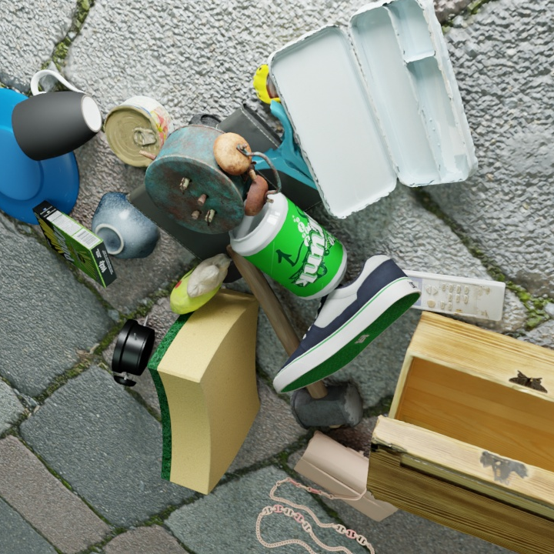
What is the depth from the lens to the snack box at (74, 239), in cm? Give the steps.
Edges: (33, 211), (115, 272)
Physical size parallel to the image plane: about 15.3 cm
Size in the image = sqrt((115 - 33)^2 + (272 - 211)^2) = 102 px
Focal length: about 710 px
Distance from the camera = focal length * physical size / size in the image = 710 * 15.3 / 102 = 106.5 cm
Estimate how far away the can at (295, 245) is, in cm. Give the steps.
Edges: (244, 216), (334, 289)
Physical size parallel to the image plane: about 14.1 cm
Size in the image = sqrt((334 - 244)^2 + (289 - 216)^2) = 116 px
Distance from the camera = focal length * physical size / size in the image = 710 * 14.1 / 116 = 86.3 cm
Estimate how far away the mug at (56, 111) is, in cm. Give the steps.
Edges: (31, 79), (101, 129)
Physical size parallel to the image plane: about 11.6 cm
Size in the image = sqrt((101 - 31)^2 + (129 - 79)^2) = 86 px
Distance from the camera = focal length * physical size / size in the image = 710 * 11.6 / 86 = 95.8 cm
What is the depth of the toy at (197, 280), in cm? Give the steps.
Edges: (170, 307), (232, 260)
Physical size parallel to the image plane: about 10.2 cm
Size in the image = sqrt((232 - 170)^2 + (307 - 260)^2) = 78 px
Distance from the camera = focal length * physical size / size in the image = 710 * 10.2 / 78 = 92.8 cm
